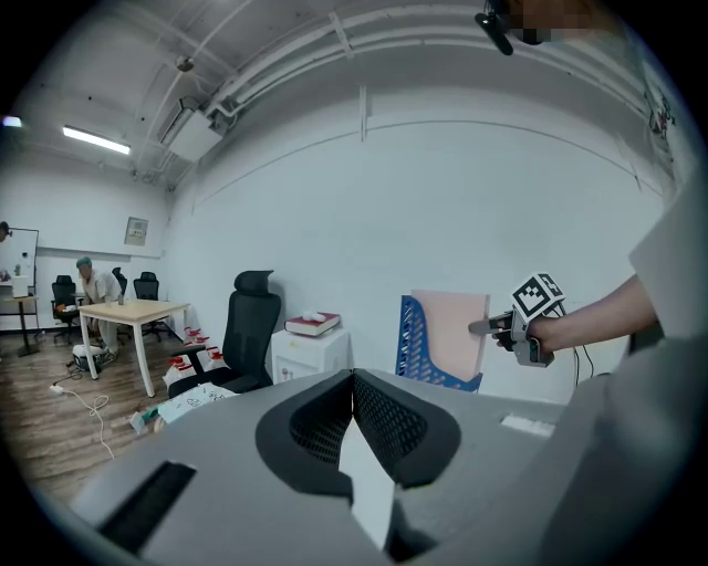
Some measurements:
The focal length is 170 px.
Need the closer of pixel (288,350) and pixel (371,135) to the camera.
Answer:
Pixel (288,350).
In terms of distance to the camera, which is greater: pixel (261,317) or pixel (290,206)?
Answer:
Pixel (290,206).
Estimate the camera's range to pixel (257,316). (Unit: meters)
Answer:
0.96 meters.
Distance of pixel (231,261) from the lens? (Unit: meters)
Answer:
1.39 meters.
